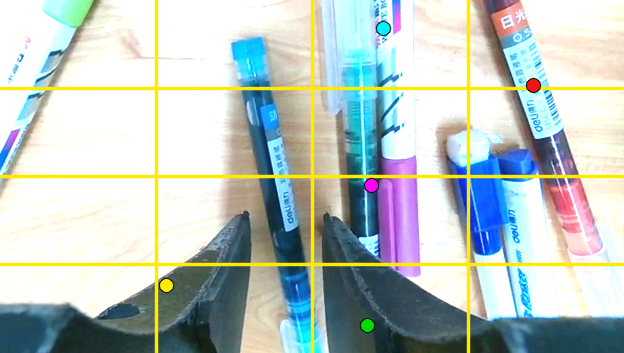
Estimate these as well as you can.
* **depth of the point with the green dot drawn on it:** 7 cm
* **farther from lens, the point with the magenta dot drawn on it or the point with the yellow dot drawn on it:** the point with the magenta dot drawn on it
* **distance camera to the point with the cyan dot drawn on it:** 13 cm
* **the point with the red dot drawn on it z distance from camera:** 13 cm
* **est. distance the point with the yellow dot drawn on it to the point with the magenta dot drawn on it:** 7 cm
